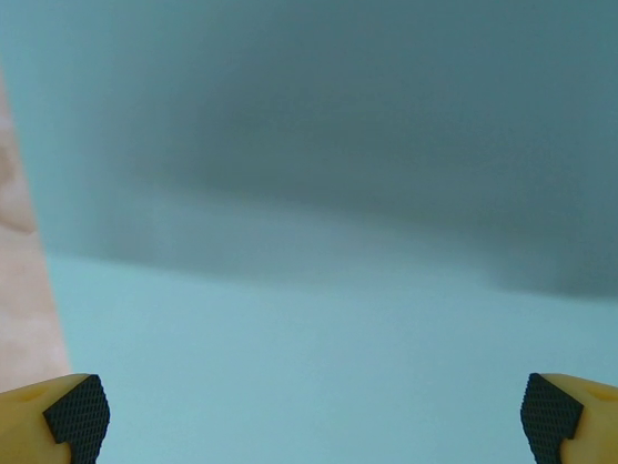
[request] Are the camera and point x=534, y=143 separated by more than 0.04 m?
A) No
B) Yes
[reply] B)
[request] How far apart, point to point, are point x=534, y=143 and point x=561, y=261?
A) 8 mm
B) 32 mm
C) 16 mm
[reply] B)
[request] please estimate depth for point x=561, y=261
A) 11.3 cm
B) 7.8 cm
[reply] A)
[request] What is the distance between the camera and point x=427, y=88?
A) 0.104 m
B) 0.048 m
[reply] A)
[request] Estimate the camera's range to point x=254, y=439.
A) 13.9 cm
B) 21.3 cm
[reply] A)
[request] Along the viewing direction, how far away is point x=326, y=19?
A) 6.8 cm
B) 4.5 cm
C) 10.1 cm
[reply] C)
